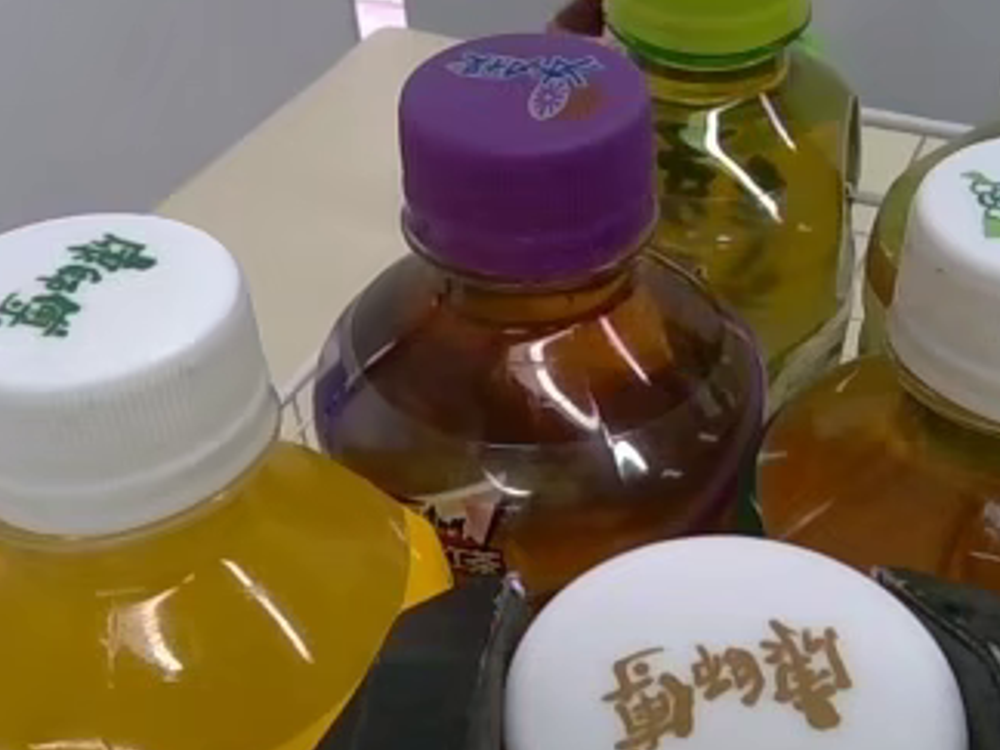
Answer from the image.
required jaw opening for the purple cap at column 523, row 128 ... 3.0 cm
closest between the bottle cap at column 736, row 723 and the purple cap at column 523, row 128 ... the bottle cap
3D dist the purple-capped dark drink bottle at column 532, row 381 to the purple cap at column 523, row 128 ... 3.3 cm
